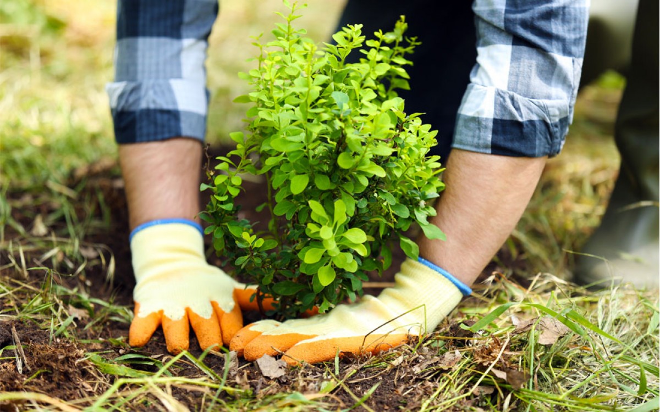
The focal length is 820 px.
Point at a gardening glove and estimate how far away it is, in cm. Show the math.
Location: (360, 319)
Opposite edges: (231, 349), (469, 288)
Size in the image = sqrt((469 - 231)^2 + (349 - 288)^2) = 246 px
True size ≈ 24.5 cm
Distance from the camera = focal length * true size / size in the image = 820 * 24.5 / 246 = 81.7 cm
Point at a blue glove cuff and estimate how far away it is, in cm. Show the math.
Location: (165, 223)
Opposite edges: (132, 229), (201, 224)
Size in the image = sqrt((201 - 132)^2 + (229 - 224)^2) = 69 px
True size ≈ 7.9 cm
Distance from the camera = focal length * true size / size in the image = 820 * 7.9 / 69 = 93.9 cm
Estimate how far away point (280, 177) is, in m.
0.738
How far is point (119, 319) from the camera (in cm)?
89.7
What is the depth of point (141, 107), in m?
0.971
